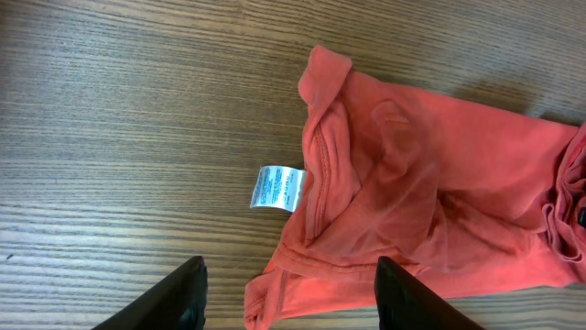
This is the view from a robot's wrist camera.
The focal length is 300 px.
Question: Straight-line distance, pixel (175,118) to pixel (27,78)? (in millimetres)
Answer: Estimated: 84 mm.

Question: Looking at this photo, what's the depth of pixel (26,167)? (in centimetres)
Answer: Roughly 18.6 cm from the viewpoint.

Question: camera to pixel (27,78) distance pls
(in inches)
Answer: 6.8 in, roughly.

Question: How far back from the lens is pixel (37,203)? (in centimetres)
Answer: Pixel (37,203) sits about 19.3 cm away.

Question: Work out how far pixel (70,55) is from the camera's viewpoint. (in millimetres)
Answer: Close to 175 mm.

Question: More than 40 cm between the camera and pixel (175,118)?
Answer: nope

